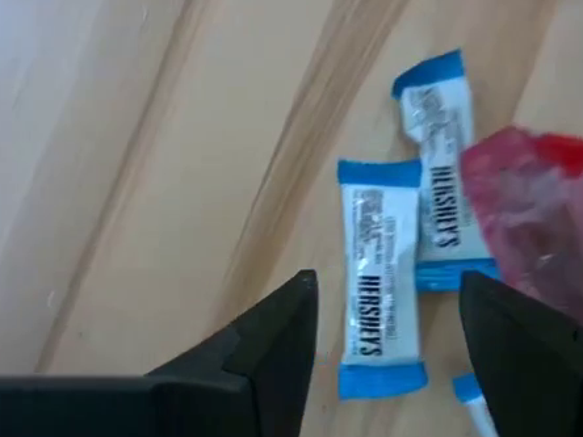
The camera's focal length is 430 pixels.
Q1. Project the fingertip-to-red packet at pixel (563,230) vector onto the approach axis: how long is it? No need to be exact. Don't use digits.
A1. six centimetres

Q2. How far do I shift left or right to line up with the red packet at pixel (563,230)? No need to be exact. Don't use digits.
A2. right: eight centimetres

